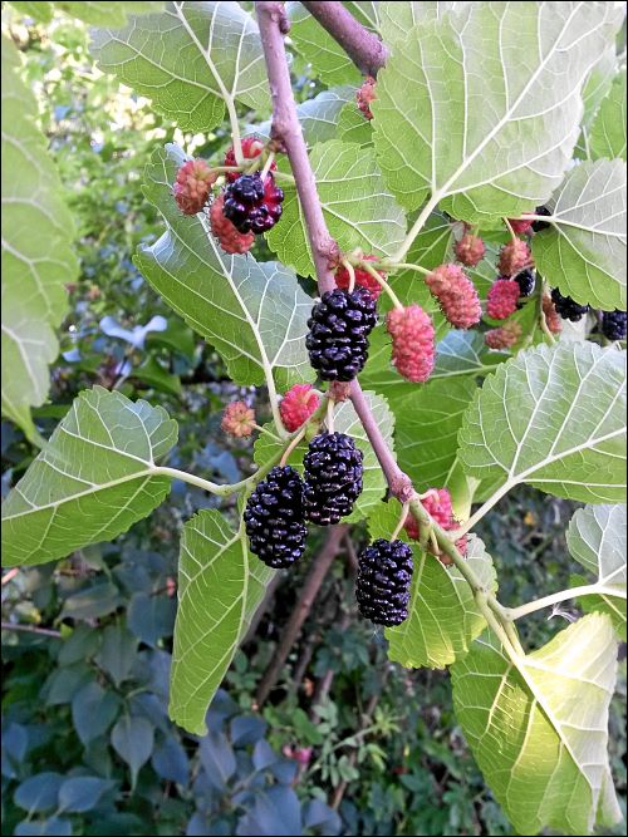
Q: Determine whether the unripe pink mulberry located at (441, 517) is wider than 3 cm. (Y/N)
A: N
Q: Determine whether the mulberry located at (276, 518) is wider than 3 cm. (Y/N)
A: N
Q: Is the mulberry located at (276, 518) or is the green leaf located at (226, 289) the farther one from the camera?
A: the green leaf
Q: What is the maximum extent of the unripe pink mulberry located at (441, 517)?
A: 1.8 cm
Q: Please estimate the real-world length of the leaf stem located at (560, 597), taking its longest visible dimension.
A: 3.0 cm
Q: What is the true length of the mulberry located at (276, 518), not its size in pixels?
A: 2.3 cm
